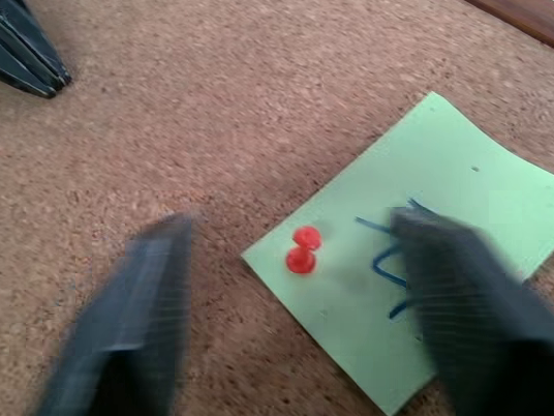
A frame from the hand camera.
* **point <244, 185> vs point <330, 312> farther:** point <244, 185>
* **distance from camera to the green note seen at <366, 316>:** 9.6 centimetres
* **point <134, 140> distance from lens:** 13.1 centimetres
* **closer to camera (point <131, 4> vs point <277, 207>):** point <277, 207>
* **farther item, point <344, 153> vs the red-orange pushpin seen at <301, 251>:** point <344, 153>
